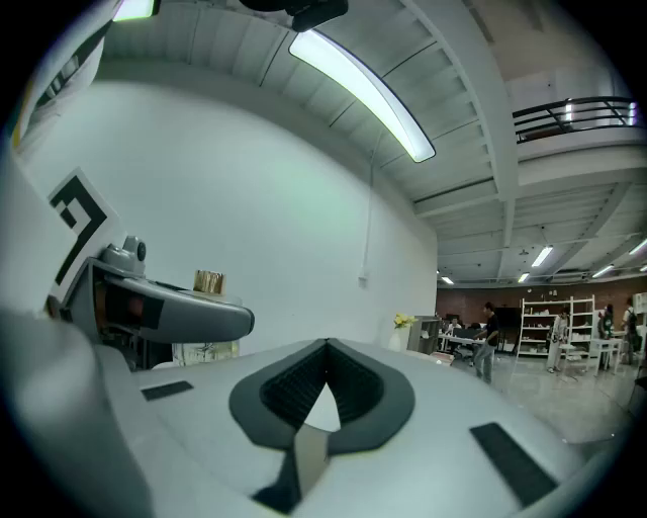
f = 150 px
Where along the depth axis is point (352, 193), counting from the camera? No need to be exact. 1.19 m
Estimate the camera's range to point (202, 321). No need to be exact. 0.08 m
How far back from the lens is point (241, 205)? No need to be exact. 0.71 m
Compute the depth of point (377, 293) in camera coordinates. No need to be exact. 1.28 m
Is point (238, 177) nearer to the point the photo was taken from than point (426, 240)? yes
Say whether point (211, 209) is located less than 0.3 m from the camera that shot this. no
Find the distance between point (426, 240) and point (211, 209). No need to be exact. 2.56 m
